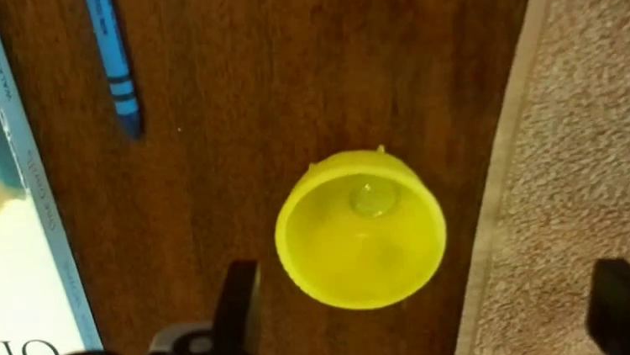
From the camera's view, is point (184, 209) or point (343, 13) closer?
point (343, 13)

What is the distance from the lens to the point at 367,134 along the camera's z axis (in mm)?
231

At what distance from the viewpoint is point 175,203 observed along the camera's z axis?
9.82 inches

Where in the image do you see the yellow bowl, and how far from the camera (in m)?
(363, 263), 0.232 m

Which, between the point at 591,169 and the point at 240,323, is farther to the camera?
the point at 591,169

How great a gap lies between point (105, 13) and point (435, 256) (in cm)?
13.9

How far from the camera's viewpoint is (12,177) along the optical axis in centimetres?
23.2

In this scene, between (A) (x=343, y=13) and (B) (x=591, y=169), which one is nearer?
(A) (x=343, y=13)

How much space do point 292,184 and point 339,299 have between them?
4.9 centimetres

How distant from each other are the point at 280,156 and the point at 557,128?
0.10 metres

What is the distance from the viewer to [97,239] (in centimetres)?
26.1

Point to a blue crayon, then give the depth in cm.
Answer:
(101, 9), 20.8 cm

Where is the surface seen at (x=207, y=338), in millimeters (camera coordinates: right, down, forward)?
(-20, 31, 116)

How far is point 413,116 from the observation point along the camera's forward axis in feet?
0.74

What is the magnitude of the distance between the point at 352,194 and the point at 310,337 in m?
0.08

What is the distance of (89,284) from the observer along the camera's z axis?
273 millimetres

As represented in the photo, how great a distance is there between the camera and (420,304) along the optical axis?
0.875ft

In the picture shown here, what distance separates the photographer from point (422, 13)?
0.21 m

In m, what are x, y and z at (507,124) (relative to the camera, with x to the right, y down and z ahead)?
(0.070, -0.019, 0.226)
